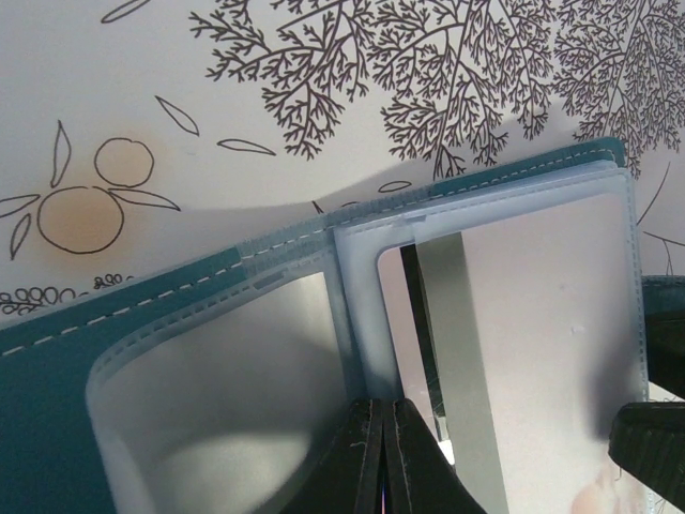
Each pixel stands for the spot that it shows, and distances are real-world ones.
the spot at pixel x=651, y=32 → the spot at pixel x=306, y=277 length	11.7 cm
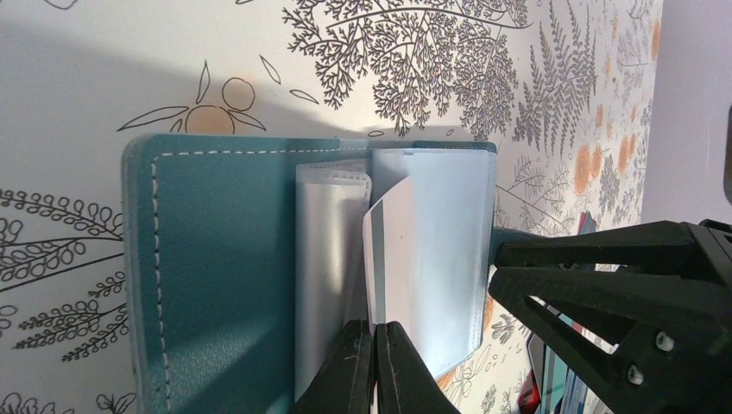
the spot at pixel x=97, y=267 → the spot at pixel x=394, y=249 length	7.8 cm
